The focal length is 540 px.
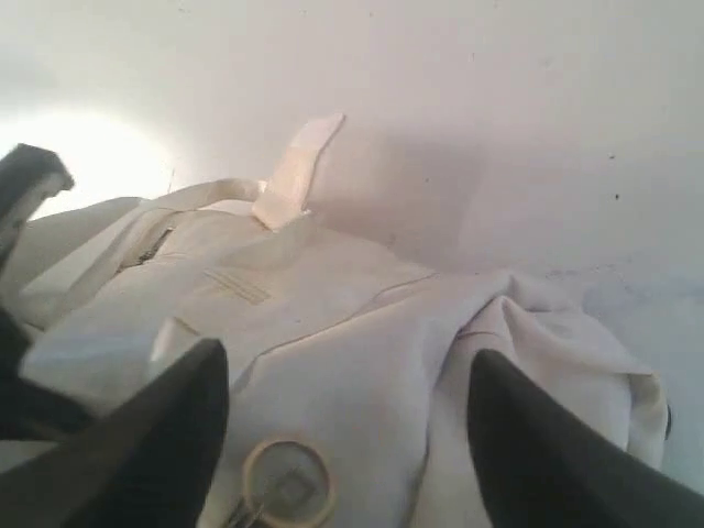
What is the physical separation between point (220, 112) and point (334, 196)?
16.0 centimetres

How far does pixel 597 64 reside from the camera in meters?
0.299

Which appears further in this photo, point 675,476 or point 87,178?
point 87,178

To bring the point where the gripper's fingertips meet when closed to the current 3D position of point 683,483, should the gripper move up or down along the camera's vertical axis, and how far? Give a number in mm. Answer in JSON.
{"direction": "down", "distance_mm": 79}

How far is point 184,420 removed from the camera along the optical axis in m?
0.091

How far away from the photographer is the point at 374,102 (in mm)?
383

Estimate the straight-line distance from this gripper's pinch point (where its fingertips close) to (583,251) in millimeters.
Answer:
210

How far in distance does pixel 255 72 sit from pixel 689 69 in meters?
0.319

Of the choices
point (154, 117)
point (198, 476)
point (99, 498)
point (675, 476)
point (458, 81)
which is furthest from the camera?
point (154, 117)

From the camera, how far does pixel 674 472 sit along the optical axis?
252mm

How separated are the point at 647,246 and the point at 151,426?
0.857ft

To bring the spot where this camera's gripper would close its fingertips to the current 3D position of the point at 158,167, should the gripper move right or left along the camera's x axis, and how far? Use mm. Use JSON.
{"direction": "left", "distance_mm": 185}

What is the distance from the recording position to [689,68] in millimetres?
273

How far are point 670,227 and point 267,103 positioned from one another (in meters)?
0.307

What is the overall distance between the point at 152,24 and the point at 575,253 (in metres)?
0.488

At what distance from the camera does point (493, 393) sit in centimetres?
10.2

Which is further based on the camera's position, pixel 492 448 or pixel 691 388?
pixel 691 388

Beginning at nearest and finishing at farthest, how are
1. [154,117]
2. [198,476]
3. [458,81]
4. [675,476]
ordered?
[198,476] → [675,476] → [458,81] → [154,117]

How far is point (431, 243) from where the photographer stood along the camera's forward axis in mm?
342

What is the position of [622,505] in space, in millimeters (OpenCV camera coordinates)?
(32, 32, 66)

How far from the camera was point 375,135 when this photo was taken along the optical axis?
0.379 meters

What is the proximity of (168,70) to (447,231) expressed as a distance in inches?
13.93

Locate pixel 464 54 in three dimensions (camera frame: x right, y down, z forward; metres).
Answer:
(0.073, -0.118, 0.347)

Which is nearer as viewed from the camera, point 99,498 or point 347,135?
point 99,498

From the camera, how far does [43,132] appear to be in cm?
68.0

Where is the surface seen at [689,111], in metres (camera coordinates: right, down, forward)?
(0.167, -0.063, 0.270)

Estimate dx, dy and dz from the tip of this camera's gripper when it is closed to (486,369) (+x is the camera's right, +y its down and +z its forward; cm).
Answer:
(2.7, -0.7, -1.5)
